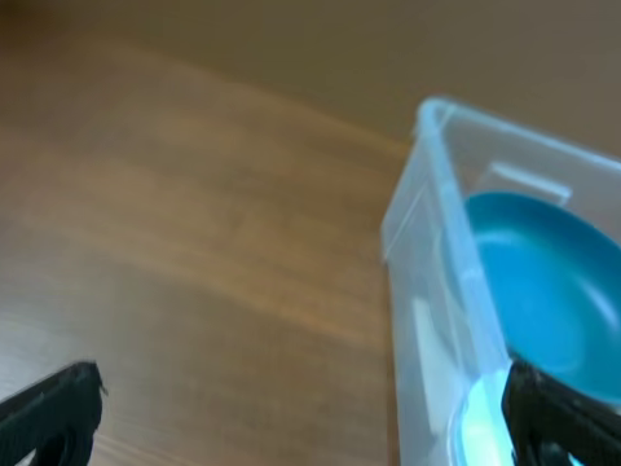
The axial distance from the jaws to the blue bowl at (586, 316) is 24 cm.
The arm's lateral step to align the jaws with the blue bowl is 26 cm to the right.
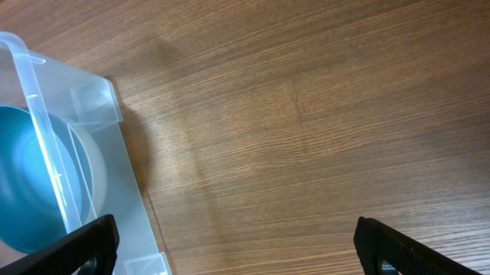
The axial distance from the jaws to the blue bowl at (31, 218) is 21 cm.
The arm's lateral step to align the jaws with the blue bowl is 32 cm to the left.
